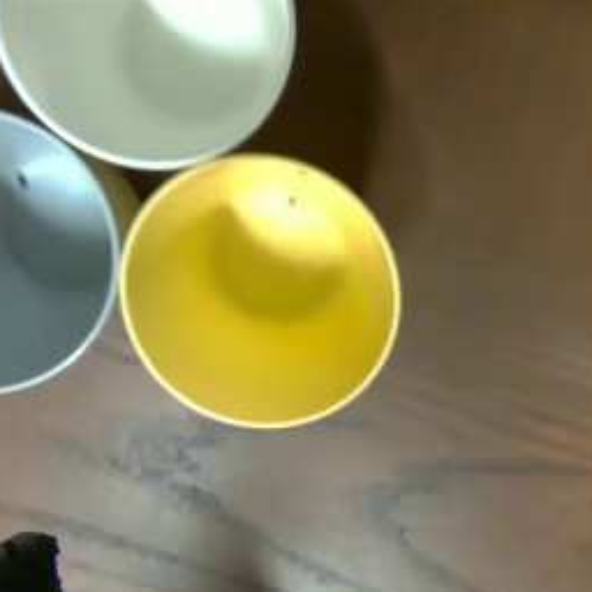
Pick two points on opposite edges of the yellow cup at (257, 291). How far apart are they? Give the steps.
True size: about 7.6 cm
Endpoints: (121, 291), (398, 291)
Size in pixels = 398 - 121 = 277 px
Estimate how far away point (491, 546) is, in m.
0.324
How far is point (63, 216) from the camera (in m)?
0.276
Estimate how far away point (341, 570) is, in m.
0.318
